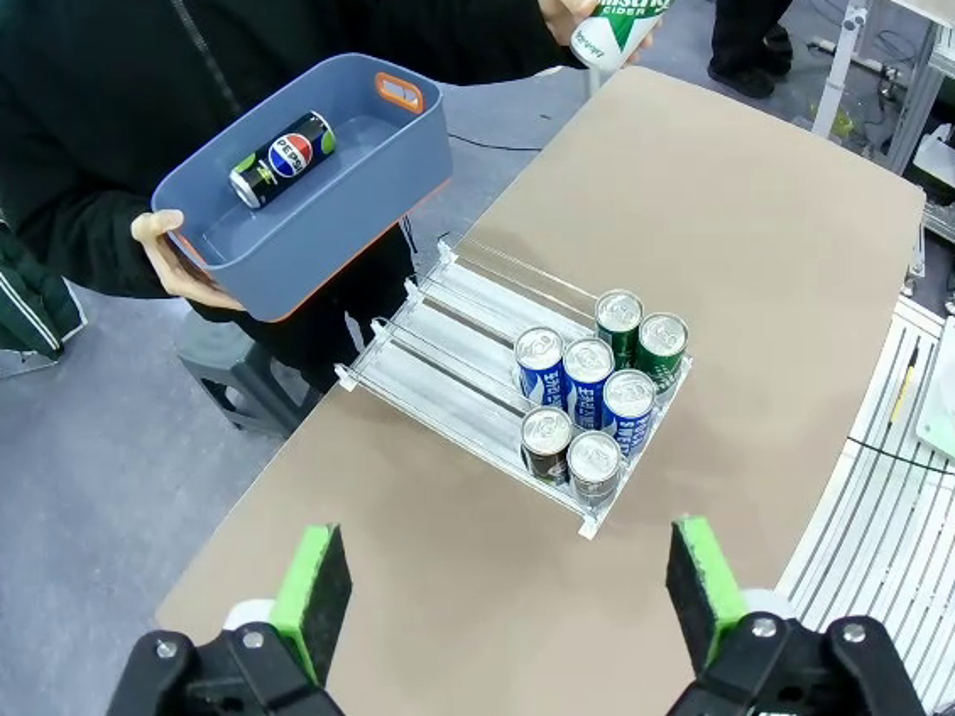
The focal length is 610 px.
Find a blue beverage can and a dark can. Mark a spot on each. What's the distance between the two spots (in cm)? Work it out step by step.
Blue beverage can: pixel (538, 348), depth ≈ 61.8 cm
Dark can: pixel (306, 144), depth ≈ 59.2 cm
Difference in the image plane ≈ 32.4 cm
Depth difference = 61.8 - 59.2 = 2.6 cm
Distance = √(difference in the image plane² + depth difference²) = √(32.4² + 2.6²) = 32.5 cm
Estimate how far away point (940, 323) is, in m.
0.867
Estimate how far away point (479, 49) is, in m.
0.628
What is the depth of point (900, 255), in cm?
78.3
